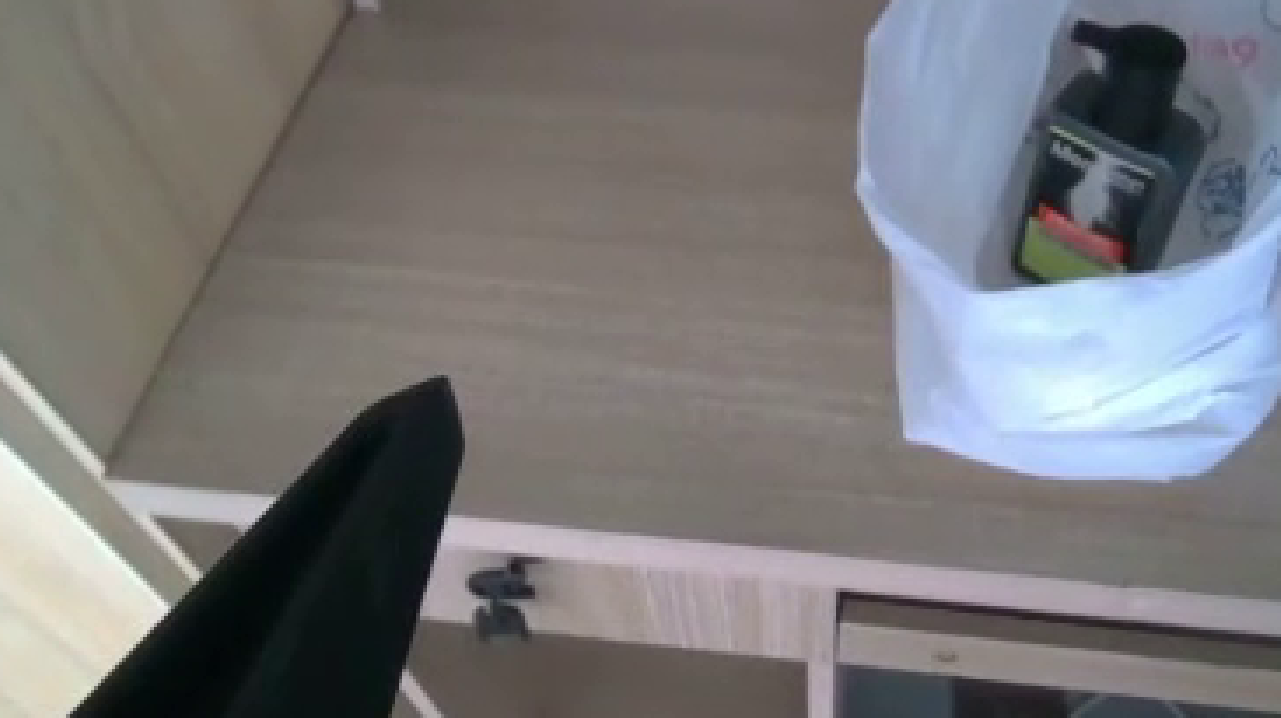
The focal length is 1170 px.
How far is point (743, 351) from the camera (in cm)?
53.4
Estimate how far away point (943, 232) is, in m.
0.490
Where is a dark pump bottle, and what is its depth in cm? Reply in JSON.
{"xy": [1125, 141], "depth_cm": 46.9}
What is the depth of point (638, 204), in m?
0.585
